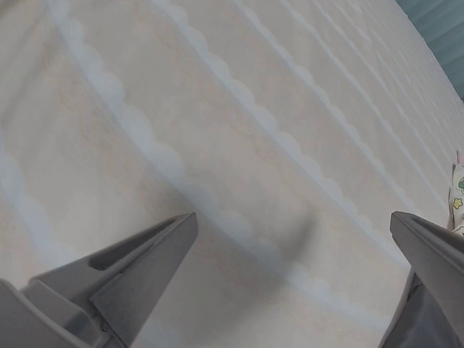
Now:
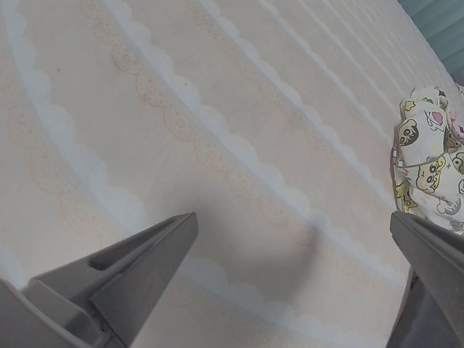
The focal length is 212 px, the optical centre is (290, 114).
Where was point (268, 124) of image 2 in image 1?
[396, 295]
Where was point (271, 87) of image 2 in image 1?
[395, 264]
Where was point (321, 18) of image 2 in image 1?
[404, 141]
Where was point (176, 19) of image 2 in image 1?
[339, 250]
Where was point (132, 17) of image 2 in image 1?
[311, 276]
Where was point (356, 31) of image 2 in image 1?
[420, 131]
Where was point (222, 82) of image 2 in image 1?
[375, 286]
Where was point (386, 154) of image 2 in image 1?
hidden
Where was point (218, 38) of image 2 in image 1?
[365, 245]
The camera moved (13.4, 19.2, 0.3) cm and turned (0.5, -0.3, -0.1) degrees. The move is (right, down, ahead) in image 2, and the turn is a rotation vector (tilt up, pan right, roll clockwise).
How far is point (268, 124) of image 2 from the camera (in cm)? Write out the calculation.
Match in image 1: (396, 295)
Lens distortion: too large to triangulate
Depth by eye ≈ 16.6 cm
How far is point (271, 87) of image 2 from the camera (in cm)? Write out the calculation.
Match in image 1: (395, 264)
Lens distortion: too large to triangulate
Depth by eye ≈ 18.4 cm
